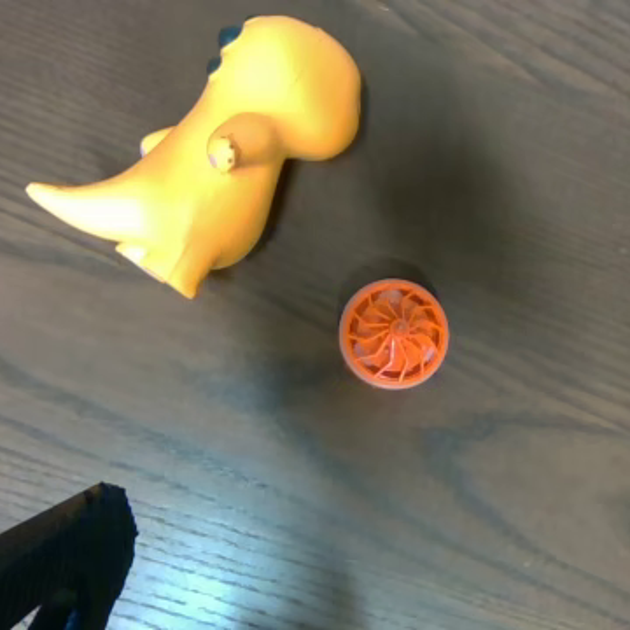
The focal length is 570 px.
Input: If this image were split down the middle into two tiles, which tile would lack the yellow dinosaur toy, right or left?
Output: right
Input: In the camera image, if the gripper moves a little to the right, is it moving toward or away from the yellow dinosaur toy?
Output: away from
